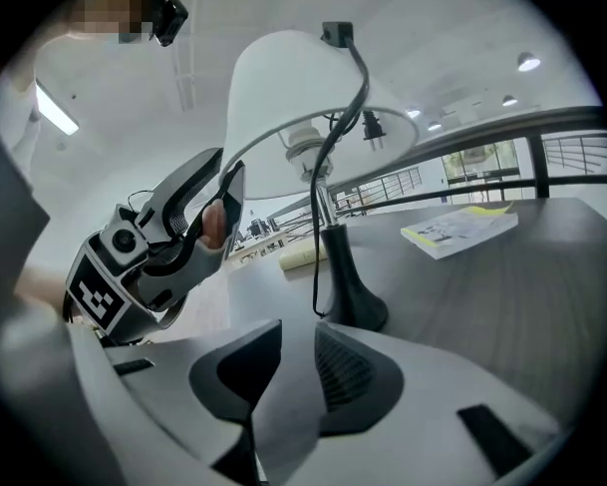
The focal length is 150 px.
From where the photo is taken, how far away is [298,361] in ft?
0.528

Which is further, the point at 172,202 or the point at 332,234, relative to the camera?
the point at 332,234

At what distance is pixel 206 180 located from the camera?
0.116 m

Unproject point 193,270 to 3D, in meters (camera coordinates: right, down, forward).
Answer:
(-0.069, 0.018, 0.081)

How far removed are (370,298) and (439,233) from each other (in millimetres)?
248

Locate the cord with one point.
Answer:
(361, 77)

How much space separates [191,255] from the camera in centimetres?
7.8

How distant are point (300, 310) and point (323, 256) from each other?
20.9cm

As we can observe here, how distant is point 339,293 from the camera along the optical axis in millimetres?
181

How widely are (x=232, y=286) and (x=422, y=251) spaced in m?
0.590

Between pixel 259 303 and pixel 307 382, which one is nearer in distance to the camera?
pixel 307 382

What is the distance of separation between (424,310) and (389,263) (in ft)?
0.474

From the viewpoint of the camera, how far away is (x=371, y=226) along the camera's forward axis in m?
0.593

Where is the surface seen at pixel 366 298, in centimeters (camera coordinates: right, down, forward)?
(8.2, 7.2, 18.1)

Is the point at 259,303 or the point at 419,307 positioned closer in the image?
the point at 419,307

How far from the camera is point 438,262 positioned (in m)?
0.218

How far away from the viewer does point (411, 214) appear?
520mm

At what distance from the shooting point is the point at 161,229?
10.2 centimetres
